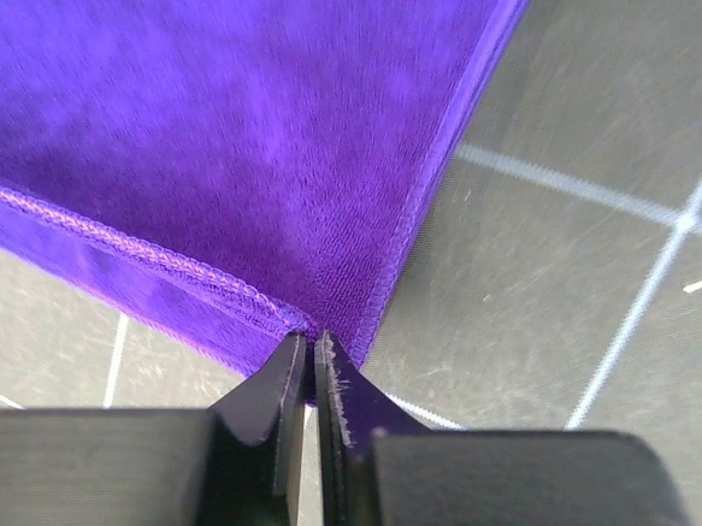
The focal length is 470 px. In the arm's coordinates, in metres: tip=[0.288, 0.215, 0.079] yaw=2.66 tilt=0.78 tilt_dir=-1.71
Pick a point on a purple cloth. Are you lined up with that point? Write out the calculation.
Purple cloth: pixel (222, 165)
Spot straight below the gripper: (333, 326)
Gap right in the picture ≈ -0.054 m
Gap up in the picture ≈ 0.061 m
Picture right, in the arm's axes = (cos(yaw), sin(yaw)) = (cos(2.66), sin(2.66)) = (-0.886, 0.463)
Picture up, in the arm's axes = (-sin(yaw), cos(yaw)) = (-0.463, -0.886)
Move = gap right × picture right + gap up × picture up = -0.054 × (-0.886, 0.463) + 0.061 × (-0.463, -0.886) = (0.020, -0.079) m
Goal = tip + move = (0.288, 0.215) + (0.020, -0.079) = (0.308, 0.136) m
Distance to move = √(0.020² + (-0.079)²) = 0.081 m
Lined up (within 0.02 m)? 0.081 ≥ 0.02, so no
